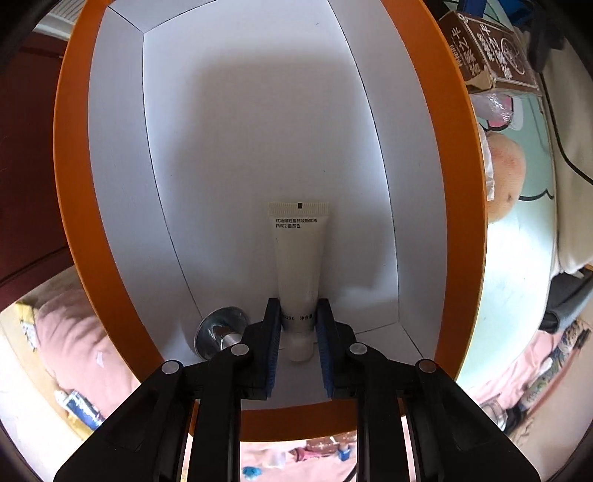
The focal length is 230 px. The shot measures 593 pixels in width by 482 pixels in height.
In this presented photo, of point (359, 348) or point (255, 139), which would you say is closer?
point (359, 348)

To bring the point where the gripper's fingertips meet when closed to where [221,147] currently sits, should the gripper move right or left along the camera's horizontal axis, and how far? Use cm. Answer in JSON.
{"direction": "left", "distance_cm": 3.9}

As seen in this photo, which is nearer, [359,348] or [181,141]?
[359,348]

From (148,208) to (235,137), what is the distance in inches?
2.55

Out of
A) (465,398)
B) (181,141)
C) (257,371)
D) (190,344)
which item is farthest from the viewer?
(190,344)

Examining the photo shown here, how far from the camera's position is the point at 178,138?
0.339ft

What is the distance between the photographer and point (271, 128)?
0.10 meters

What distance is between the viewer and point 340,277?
0.13 m

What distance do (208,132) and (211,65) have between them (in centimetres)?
4.2

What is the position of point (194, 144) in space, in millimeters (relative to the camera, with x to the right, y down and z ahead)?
(-54, -57, 105)

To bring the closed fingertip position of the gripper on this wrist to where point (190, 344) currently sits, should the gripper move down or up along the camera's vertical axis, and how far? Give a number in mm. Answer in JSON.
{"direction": "down", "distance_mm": 29}

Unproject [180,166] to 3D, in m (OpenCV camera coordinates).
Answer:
(-0.063, -0.046, 0.109)

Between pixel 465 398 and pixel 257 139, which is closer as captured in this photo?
pixel 465 398

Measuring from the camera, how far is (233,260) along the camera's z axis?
0.13 m

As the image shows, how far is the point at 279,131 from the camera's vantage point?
105 millimetres

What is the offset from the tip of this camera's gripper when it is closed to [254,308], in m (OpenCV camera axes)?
(-0.026, 0.002, 0.009)

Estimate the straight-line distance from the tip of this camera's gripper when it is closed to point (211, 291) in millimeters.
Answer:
53

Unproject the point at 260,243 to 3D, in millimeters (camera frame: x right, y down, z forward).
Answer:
(-19, -4, 125)

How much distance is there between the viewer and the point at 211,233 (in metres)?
0.12

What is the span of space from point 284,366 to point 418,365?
91 mm

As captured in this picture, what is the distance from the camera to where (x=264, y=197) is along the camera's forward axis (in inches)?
4.59

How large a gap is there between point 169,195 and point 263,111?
0.07m

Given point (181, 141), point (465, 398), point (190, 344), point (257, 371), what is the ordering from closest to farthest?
point (465, 398)
point (257, 371)
point (181, 141)
point (190, 344)

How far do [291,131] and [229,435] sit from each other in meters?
0.12

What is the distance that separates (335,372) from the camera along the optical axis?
7.0 cm

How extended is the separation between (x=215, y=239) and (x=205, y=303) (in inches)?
1.75

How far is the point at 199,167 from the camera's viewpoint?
11.0cm
